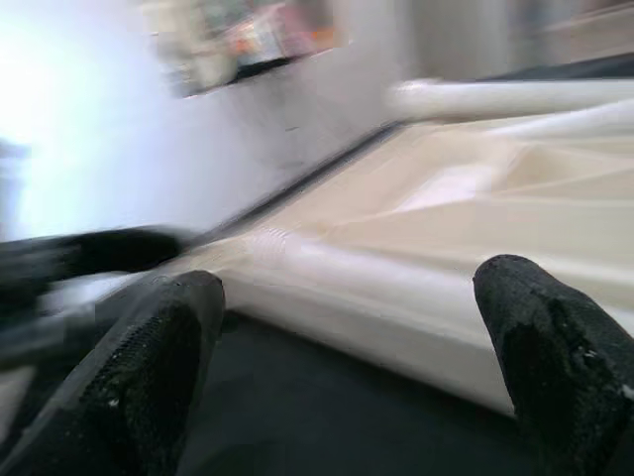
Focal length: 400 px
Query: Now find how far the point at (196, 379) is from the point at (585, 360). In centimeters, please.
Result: 6.9 centimeters.
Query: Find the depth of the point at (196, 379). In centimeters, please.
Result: 8.1 centimeters.
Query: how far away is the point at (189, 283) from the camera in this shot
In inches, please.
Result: 3.4 inches.
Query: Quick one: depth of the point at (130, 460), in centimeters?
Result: 6.2 centimeters.
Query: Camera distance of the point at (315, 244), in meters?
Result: 0.254 meters.
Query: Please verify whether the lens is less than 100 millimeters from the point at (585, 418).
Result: Yes.
